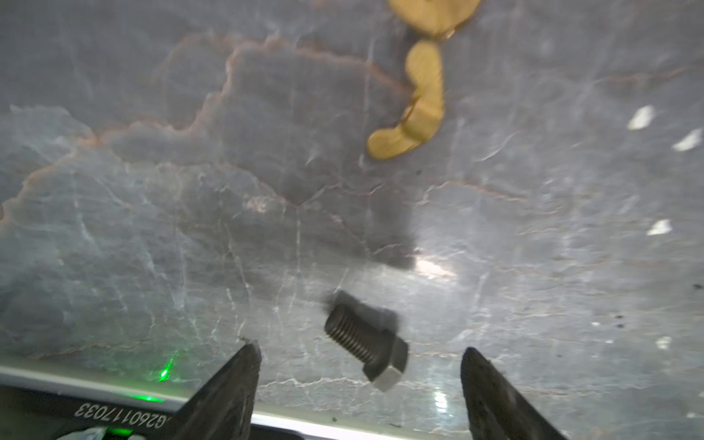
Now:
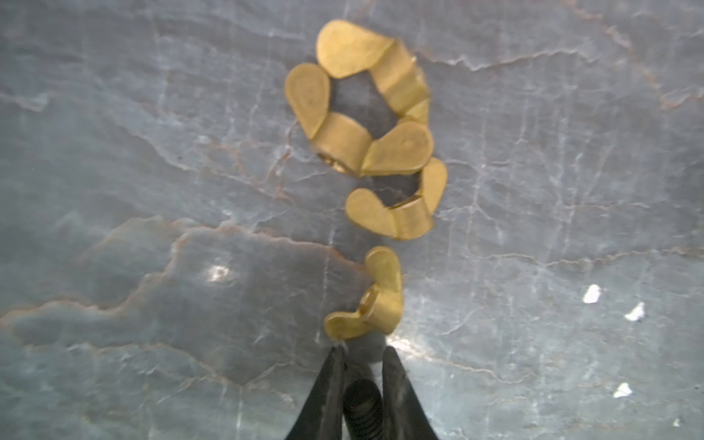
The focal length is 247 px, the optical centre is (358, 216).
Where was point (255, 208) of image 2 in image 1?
[296, 20]
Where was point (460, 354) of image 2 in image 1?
[495, 181]
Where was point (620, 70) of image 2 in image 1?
out of view
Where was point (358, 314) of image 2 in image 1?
[399, 128]
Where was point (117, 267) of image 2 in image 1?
[183, 87]
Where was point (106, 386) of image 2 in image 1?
[190, 202]
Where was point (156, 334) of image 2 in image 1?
[223, 155]
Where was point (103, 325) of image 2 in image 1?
[180, 145]
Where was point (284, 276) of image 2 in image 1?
[328, 95]
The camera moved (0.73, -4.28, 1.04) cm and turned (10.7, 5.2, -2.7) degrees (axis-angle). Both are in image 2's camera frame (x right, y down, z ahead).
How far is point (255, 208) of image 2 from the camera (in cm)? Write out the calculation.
Same point in image 1: (296, 20)
Lens distortion: small, but non-square pixels can throw off triangulation
Estimated depth ≈ 7.7 cm
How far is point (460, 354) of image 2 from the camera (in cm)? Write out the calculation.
Same point in image 1: (495, 181)
Lens distortion: small, but non-square pixels can throw off triangulation
Estimated depth ≈ 9.9 cm
